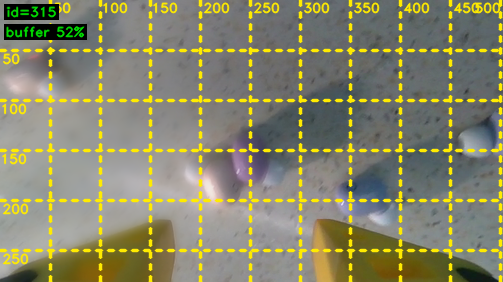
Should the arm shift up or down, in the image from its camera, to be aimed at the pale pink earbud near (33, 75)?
Up.
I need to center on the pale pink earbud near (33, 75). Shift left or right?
Left.
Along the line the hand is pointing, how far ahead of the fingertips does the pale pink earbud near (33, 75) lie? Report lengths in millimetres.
Around 74 millimetres.
